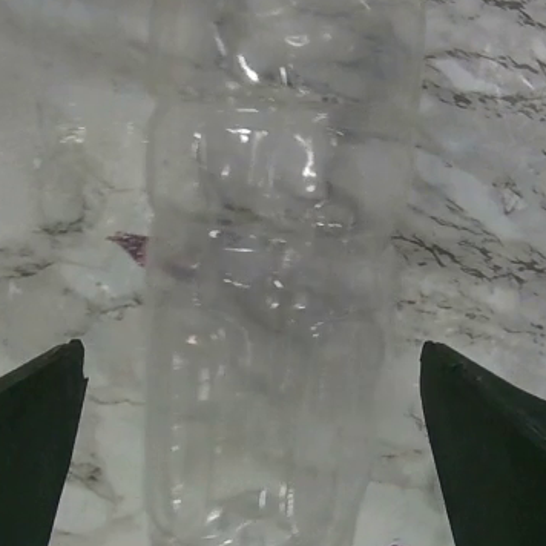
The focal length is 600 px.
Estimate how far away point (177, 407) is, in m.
0.21
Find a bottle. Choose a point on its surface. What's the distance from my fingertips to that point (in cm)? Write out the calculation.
Where the fingertips would meet: at (249, 361), depth ~ 14.9 cm
Bottle: at (290, 25), depth ~ 16.6 cm
Forward = object depth - fingertip depth = 16.6 - 14.9 = 1.7 cm
Right of the fingertips ~ 1.1 cm
Down from the fingertips ~ -9.0 cm
Total distance = sqrt(forward**2 + right**2 + down**2) = sqrt(1.7**2 + 1.1**2 + (-9.0)**2) = 9.2 cm
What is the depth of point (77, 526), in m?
0.24
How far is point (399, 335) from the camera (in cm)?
19.7
